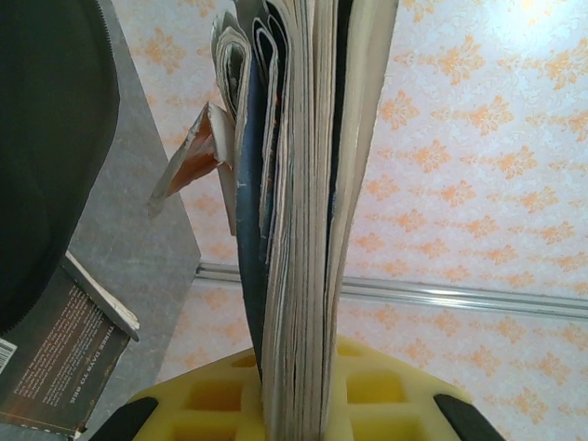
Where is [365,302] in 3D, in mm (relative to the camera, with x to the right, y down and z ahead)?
(153, 177, 787)

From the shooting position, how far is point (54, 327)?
34.4 centimetres

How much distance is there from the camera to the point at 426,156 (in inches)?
21.42

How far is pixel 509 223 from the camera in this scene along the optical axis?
2.037 feet

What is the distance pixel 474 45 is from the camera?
42.1 cm

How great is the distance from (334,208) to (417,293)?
0.777 meters

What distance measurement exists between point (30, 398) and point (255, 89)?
39.7cm

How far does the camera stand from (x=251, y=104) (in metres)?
0.066

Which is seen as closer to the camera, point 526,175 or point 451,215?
point 526,175

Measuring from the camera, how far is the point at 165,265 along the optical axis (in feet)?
1.988

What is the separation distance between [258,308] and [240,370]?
0.057 feet

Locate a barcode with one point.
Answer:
(4, 354)

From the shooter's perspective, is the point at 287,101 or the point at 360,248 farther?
the point at 360,248

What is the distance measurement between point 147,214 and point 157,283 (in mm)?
121

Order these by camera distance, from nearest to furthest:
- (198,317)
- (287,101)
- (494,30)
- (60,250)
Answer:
(287,101)
(60,250)
(494,30)
(198,317)

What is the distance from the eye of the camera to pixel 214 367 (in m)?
0.076

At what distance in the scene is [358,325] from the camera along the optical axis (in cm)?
75.2

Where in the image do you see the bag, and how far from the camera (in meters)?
(44,136), 0.209 meters

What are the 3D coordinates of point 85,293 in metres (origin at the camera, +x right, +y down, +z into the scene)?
(-0.218, 0.076, 0.377)
